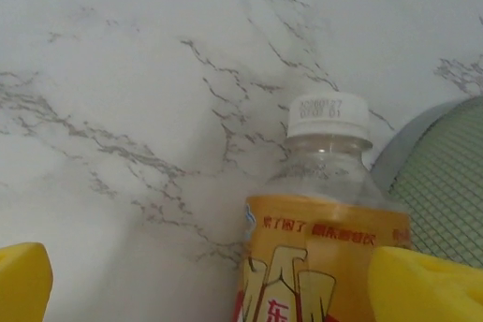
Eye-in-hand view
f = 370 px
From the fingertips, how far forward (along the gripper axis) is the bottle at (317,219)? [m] About 0.019 m
